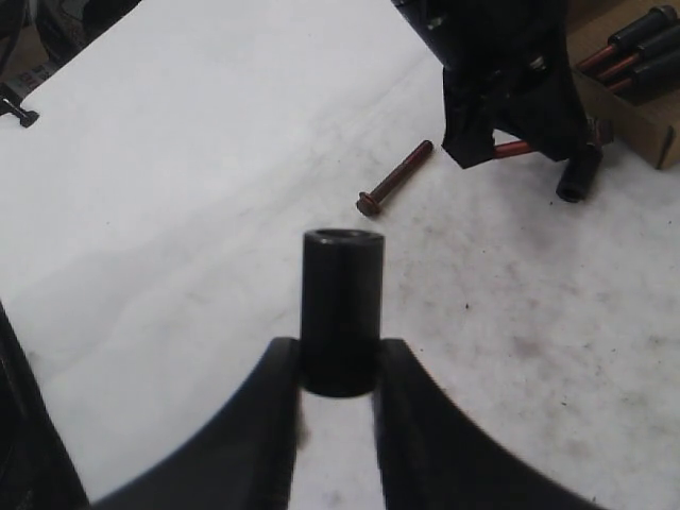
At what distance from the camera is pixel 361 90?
447 mm

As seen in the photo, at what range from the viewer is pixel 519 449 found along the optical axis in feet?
0.892

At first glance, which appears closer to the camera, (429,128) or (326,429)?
(326,429)

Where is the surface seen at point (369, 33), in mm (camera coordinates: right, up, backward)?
(26, 183, -482)

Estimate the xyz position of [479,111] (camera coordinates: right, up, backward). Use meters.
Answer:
(0.067, 0.059, -0.253)

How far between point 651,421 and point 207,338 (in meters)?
0.274

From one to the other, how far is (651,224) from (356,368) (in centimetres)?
26.9

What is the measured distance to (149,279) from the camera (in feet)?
1.380

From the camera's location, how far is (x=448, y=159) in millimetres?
379

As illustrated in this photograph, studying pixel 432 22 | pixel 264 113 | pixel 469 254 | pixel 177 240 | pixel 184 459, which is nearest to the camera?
pixel 184 459

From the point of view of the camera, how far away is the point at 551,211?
332mm

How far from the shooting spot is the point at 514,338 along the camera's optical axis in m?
0.301

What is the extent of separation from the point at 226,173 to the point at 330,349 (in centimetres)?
36.7

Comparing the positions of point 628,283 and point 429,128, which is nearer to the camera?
point 628,283

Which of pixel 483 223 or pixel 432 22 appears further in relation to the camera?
pixel 483 223

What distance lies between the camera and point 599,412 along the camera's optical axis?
26.8cm

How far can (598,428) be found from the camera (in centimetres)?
26.5

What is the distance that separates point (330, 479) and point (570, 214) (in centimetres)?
21.4

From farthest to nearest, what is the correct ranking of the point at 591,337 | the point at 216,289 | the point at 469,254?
the point at 216,289
the point at 469,254
the point at 591,337

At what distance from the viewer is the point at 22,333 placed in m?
0.439

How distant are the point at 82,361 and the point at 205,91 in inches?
10.87

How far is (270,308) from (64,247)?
23.2 cm

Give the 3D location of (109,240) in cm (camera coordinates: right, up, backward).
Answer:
(-20.3, -0.8, -46.0)
